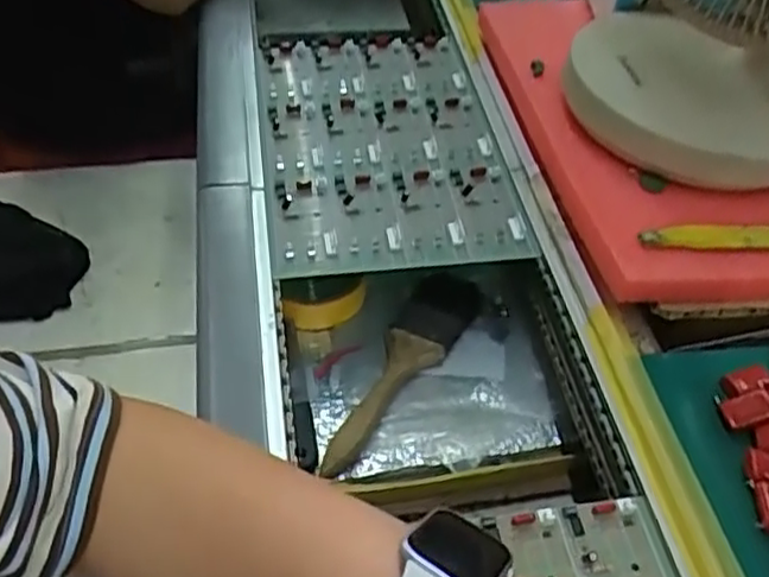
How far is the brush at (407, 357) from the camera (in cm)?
57.0
